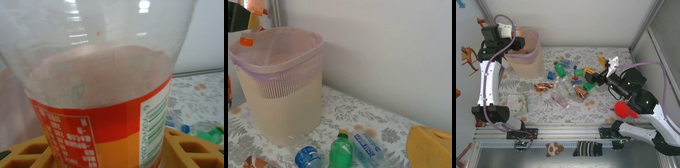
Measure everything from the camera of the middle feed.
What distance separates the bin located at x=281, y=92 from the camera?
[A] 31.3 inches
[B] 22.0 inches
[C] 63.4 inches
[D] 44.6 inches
B
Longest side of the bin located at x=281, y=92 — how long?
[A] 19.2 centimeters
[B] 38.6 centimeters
B
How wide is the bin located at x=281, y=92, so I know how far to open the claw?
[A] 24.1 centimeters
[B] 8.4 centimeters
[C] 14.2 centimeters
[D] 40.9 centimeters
A
